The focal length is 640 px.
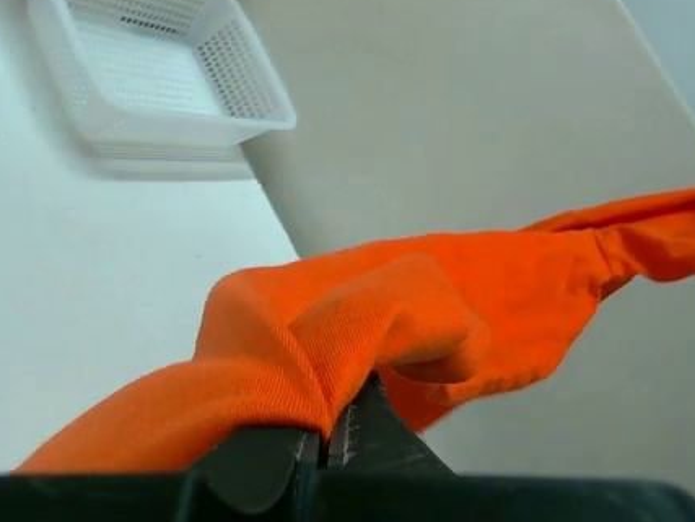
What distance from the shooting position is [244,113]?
984mm

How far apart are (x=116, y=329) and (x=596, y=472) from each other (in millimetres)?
627

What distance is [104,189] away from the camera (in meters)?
0.77

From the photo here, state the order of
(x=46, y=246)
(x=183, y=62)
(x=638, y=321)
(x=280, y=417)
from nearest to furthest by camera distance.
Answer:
(x=280, y=417) < (x=46, y=246) < (x=638, y=321) < (x=183, y=62)

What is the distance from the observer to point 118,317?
69.3cm

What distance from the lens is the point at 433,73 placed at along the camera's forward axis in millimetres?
875

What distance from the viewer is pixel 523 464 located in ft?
2.87

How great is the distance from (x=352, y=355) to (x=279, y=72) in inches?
37.74

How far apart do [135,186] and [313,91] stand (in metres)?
0.32

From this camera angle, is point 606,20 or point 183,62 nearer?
point 606,20

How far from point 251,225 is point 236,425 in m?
0.85

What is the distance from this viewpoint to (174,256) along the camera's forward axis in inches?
31.35

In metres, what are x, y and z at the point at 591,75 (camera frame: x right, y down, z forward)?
(0.291, -0.221, 0.763)

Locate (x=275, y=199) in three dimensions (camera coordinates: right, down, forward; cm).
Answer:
(-11.3, -9.7, 102.4)

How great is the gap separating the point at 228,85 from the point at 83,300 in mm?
461

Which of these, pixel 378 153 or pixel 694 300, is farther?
pixel 378 153

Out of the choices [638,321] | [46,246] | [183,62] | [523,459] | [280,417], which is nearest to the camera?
[280,417]

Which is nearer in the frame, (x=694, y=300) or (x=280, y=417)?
(x=280, y=417)

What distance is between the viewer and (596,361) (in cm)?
81.2

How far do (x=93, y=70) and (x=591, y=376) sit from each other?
0.71m

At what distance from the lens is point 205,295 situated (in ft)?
2.63

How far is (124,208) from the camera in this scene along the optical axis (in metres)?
0.78

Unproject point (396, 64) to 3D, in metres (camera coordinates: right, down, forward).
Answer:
(0.069, -0.274, 0.906)
